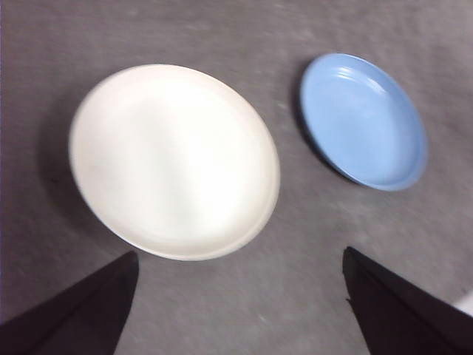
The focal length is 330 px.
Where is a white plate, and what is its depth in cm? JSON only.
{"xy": [174, 158], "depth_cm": 34.6}
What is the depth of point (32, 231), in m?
0.28
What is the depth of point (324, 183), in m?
0.42
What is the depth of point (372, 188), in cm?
45.3
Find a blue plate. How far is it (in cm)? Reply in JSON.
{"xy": [362, 120], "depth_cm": 48.4}
